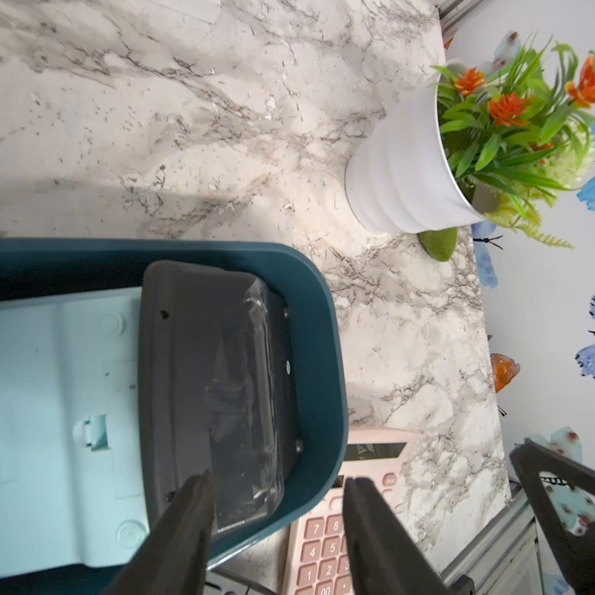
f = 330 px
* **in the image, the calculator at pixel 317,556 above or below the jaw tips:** below
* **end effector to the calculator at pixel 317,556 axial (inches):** 3.6
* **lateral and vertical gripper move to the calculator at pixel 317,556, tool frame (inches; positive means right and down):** (1.3, 8.1)
